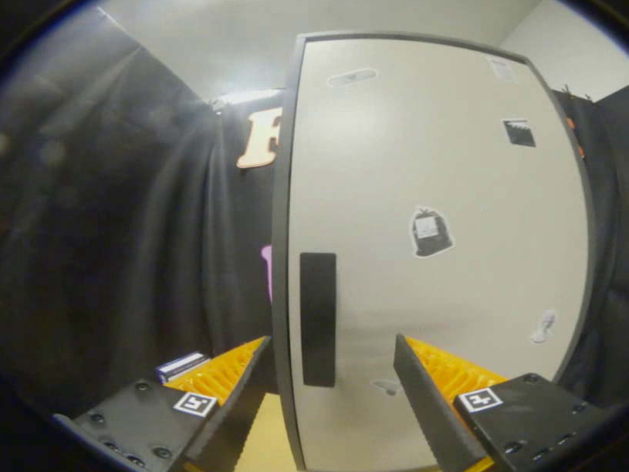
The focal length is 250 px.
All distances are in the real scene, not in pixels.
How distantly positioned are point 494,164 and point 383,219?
12.2 cm

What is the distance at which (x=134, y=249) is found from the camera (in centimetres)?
60.7

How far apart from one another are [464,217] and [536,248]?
0.267 feet

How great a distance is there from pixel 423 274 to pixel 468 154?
0.415 feet

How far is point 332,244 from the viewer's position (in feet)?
0.646

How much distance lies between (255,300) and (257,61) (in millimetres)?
1701

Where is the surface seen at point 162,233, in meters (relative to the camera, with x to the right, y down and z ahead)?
(-0.493, -0.010, 0.714)

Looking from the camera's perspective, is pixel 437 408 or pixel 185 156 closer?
pixel 437 408

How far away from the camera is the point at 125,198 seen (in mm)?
575

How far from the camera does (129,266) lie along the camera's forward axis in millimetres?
580

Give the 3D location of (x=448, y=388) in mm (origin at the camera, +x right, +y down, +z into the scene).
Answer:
(55, 75, 78)

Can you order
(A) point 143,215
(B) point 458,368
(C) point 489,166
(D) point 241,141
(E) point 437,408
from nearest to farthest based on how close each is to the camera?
(E) point 437,408 → (B) point 458,368 → (C) point 489,166 → (A) point 143,215 → (D) point 241,141

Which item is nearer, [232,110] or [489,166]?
[489,166]

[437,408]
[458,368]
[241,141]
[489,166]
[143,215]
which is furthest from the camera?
[241,141]

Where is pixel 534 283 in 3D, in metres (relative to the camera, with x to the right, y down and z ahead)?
(0.193, 0.049, 0.158)

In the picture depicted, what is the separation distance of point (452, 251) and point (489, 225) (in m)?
0.043

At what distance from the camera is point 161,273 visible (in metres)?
0.696

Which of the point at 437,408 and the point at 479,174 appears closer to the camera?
the point at 437,408

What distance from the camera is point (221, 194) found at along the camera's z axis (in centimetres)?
88.1

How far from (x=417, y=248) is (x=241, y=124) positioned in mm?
996

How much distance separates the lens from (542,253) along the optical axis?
6.23 inches

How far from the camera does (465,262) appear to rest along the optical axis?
0.175 m

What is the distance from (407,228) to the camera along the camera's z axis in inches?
7.36
